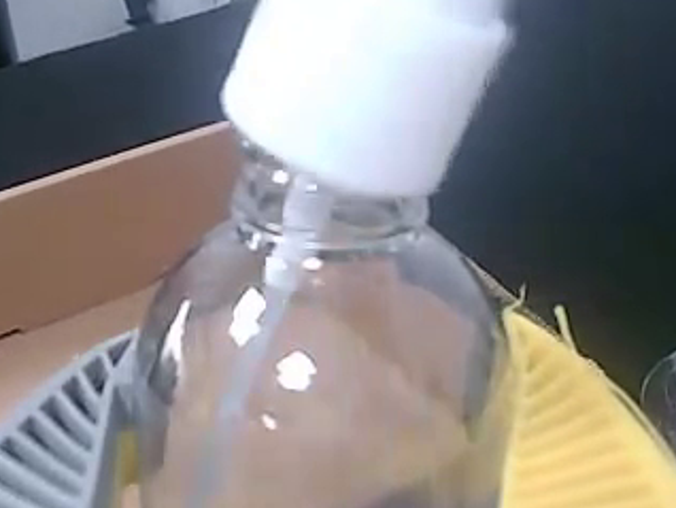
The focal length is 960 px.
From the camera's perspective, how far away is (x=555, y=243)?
0.38 meters

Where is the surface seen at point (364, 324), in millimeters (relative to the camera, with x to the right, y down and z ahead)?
(3, 7, 97)

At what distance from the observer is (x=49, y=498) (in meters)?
0.09

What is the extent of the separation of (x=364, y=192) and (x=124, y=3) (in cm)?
178.6

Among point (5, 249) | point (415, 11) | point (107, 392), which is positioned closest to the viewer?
point (415, 11)

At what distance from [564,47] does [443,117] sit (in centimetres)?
44.4

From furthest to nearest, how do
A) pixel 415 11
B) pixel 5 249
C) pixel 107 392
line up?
pixel 5 249 > pixel 107 392 > pixel 415 11

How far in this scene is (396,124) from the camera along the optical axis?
90 mm

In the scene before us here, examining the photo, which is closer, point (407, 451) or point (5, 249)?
point (407, 451)

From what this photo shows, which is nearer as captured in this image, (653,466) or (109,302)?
(653,466)

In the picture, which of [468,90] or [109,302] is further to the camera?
[109,302]

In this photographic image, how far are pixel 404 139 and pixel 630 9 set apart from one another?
19.70 inches

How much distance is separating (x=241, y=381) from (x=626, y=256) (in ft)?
0.98

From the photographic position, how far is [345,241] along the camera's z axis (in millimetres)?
98

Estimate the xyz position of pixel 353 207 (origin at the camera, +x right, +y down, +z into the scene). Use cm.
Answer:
(0.2, -0.5, 9.6)

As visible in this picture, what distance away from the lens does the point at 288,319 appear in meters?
0.10

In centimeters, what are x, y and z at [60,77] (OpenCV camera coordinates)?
(-14.1, -8.9, 48.0)

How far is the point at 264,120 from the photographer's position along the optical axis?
0.306 ft

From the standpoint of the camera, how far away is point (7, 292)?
0.31 m

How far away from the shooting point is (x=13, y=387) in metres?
0.30

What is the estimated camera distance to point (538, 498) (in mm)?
97
